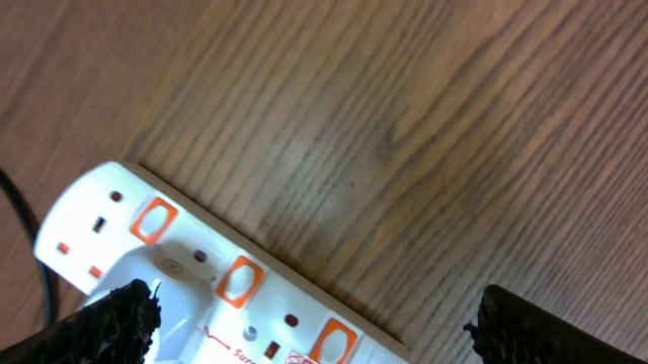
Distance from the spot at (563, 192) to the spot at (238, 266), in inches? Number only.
7
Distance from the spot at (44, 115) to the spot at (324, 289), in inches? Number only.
8
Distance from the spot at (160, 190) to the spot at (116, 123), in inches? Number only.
2
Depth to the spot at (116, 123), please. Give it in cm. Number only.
19
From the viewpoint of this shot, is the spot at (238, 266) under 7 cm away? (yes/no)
No
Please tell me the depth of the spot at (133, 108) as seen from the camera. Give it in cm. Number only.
19
